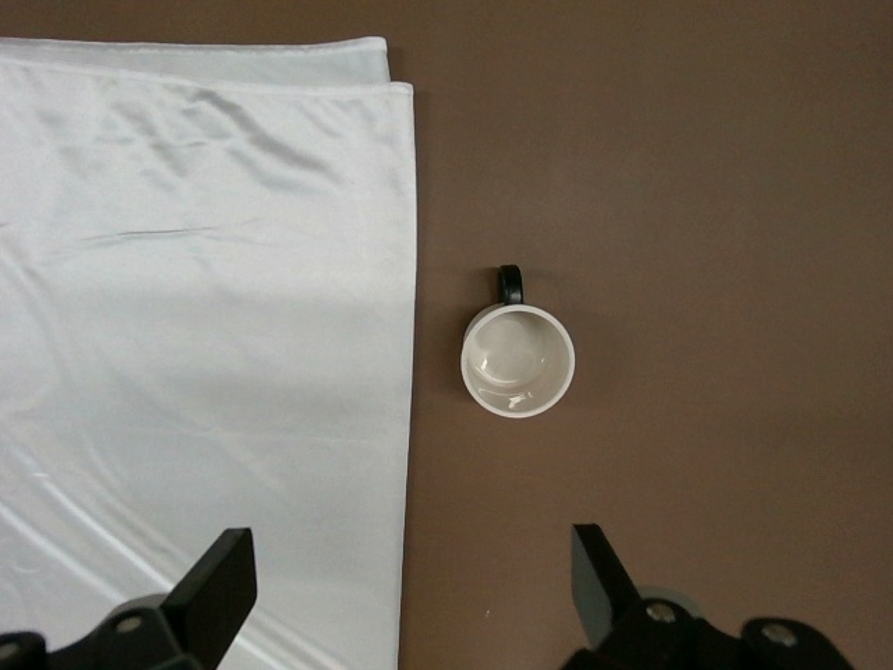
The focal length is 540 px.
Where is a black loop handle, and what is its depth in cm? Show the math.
Location: (509, 285)
Edges: (510, 265), (510, 303)
Span in pixels = 303 − 265 = 38 px
True span ≈ 3.4 cm
Depth = focal length × true span ÷ span in pixels = 540 × 3.4 ÷ 38 = 48.3 cm
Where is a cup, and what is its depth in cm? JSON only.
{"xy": [519, 359], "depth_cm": 53.1}
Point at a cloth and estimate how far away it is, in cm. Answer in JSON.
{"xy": [209, 201], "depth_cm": 50.9}
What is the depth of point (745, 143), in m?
0.501
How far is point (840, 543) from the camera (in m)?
0.558
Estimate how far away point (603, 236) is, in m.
0.515
